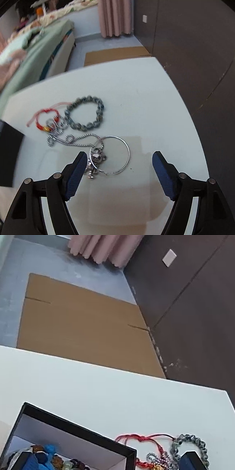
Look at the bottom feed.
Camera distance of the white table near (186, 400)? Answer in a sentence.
From the look of it, the white table near (186, 400) is 15.1 inches from the camera.
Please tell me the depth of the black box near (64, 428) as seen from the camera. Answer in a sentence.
In this image, the depth of the black box near (64, 428) is roughly 7.5 inches.
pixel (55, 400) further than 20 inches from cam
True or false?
False
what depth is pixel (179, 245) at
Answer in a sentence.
The distance from the camera to pixel (179, 245) comes out to 50.4 inches.
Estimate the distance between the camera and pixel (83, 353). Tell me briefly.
Pixel (83, 353) has a depth from the camera of 39.7 inches.
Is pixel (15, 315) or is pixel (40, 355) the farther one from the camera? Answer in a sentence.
In this photo, of pixel (15, 315) and pixel (40, 355), the more distant one is pixel (15, 315).
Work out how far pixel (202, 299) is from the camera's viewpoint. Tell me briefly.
The camera sees pixel (202, 299) at a depth of 41.9 inches.
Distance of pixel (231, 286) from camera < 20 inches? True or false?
False
